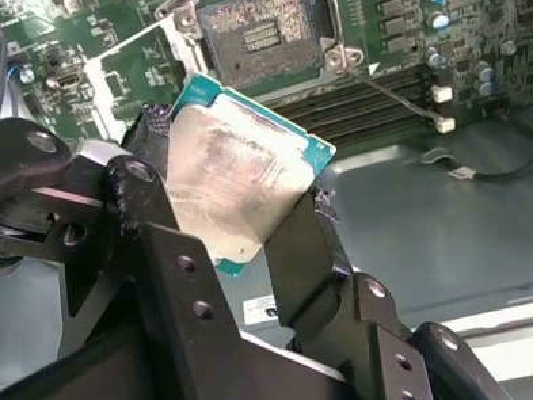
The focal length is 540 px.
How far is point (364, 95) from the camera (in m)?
0.311
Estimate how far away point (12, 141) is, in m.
0.098
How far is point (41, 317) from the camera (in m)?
0.314
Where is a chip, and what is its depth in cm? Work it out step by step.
Position in the image: (259, 33)
Edges: (208, 49), (314, 20)
Size in pixels = sqrt((314 - 208)^2 + (49 - 20)^2) = 110 px
Physical size: about 5.8 cm
Distance from the camera = focal length * physical size / size in pixels = 540 * 5.8 / 110 = 28.5 cm
